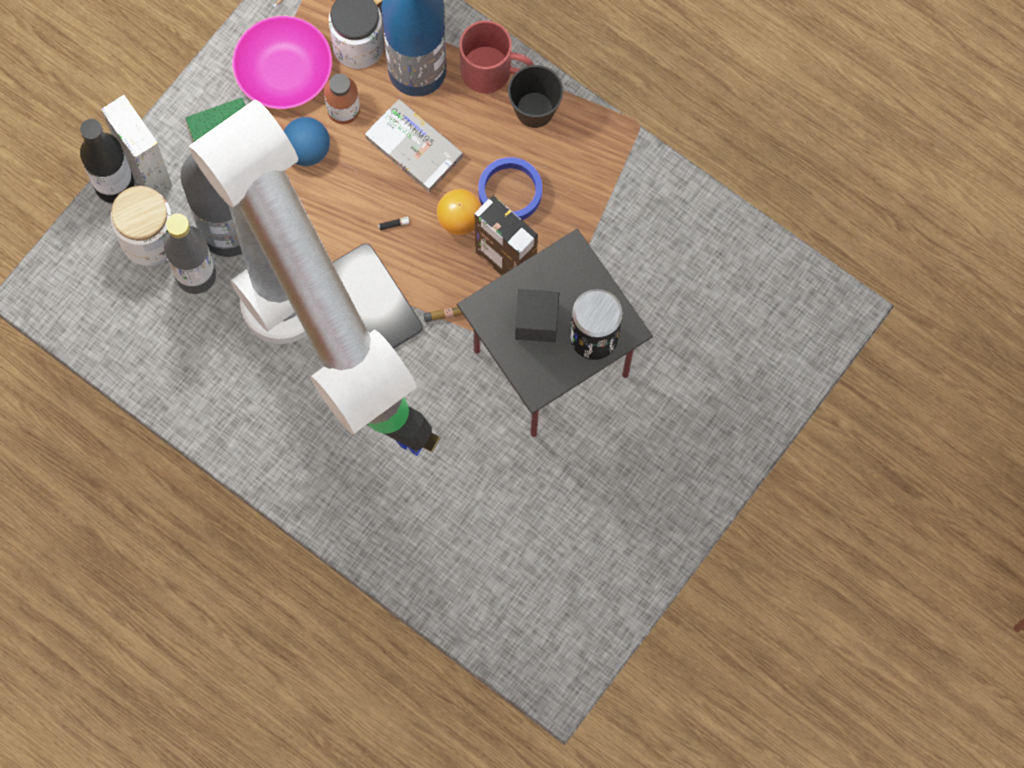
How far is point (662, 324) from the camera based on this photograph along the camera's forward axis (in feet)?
12.262

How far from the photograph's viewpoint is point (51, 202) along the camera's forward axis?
14.545ft

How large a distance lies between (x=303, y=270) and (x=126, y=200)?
0.632 m

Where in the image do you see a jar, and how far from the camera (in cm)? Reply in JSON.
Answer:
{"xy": [356, 32], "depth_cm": 372.3}

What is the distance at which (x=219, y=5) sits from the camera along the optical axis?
4.531 metres

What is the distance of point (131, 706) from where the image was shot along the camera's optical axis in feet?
13.804

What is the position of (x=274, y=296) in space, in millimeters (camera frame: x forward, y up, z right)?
(3577, 122, -332)

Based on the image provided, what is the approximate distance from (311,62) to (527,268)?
54.8 cm

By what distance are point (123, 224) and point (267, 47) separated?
15.28 inches

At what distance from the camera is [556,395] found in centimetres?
348.0

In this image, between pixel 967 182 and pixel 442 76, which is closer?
pixel 442 76

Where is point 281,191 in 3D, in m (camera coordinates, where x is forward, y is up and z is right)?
(3.090, 0.232, -0.278)

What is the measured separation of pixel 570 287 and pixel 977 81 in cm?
129.5

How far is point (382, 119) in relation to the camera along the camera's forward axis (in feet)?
12.441

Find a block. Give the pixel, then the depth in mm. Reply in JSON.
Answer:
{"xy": [537, 315], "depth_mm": 3451}

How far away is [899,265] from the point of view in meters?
4.416

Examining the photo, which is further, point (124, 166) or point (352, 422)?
point (124, 166)

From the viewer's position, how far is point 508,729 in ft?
13.788
